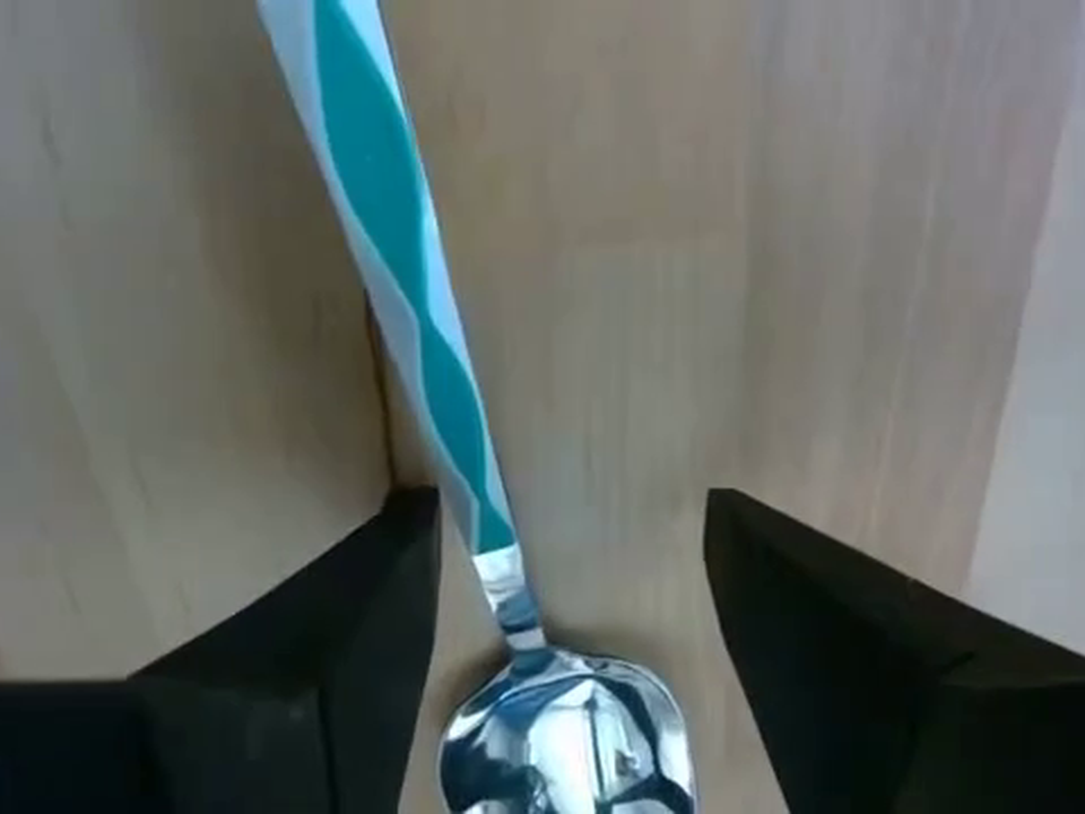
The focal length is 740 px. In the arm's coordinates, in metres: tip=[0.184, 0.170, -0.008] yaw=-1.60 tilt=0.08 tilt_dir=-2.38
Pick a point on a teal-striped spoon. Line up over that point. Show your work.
Teal-striped spoon: pixel (412, 371)
Spot straight below the gripper: (591, 524)
Gap right in the image ≈ -0.023 m
Gap up in the image ≈ 0.029 m
Image right, in the arm's axes = (cos(yaw), sin(yaw)) = (cos(-1.60), sin(-1.60)) = (-0.029, -1.000)
Image up, in the arm's axes = (-sin(yaw), cos(yaw)) = (1.000, -0.029)
Move = gap right * image right + gap up * image up = -0.023 * (-0.029, -1.000) + 0.029 * (1.000, -0.029) = (0.030, 0.022) m
Goal = tip + move = (0.184, 0.170) + (0.030, 0.022) = (0.214, 0.192) m
Length of the move = sqrt(0.030^2 + 0.022^2) = 0.037 m
Lined up before the move (within 0.02 m)? 0.037 >= 0.02, so no
